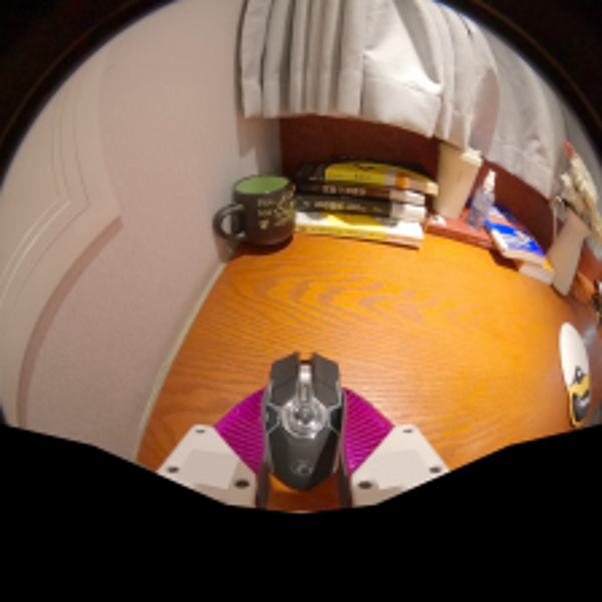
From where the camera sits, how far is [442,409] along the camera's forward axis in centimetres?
18.5

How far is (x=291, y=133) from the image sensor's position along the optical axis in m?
0.431

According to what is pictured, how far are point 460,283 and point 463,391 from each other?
0.177m

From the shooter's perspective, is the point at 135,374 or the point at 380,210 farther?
the point at 380,210

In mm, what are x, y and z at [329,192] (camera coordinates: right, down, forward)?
(46, -182, 365)

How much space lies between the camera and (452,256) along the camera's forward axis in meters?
0.343

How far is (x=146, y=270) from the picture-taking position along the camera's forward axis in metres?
0.182

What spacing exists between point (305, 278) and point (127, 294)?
216 mm

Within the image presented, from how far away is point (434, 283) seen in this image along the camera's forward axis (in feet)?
0.981

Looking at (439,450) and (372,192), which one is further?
(372,192)

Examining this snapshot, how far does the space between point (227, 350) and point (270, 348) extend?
47mm

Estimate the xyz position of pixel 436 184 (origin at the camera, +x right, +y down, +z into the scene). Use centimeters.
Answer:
(24.0, -20.6, 32.8)

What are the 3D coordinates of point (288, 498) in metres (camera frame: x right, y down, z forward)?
(-0.011, 0.165, 0.141)

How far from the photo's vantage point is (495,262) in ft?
1.111

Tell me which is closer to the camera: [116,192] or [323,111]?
[116,192]

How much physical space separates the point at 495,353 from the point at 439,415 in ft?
0.419

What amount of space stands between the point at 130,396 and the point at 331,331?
8.79 inches

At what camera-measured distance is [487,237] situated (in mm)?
352

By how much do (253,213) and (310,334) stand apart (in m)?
0.171

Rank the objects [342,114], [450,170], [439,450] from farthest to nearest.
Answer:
[450,170], [342,114], [439,450]

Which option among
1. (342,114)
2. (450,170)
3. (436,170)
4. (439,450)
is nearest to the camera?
(439,450)

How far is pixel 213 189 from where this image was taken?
0.267 m

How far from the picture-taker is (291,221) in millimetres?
329
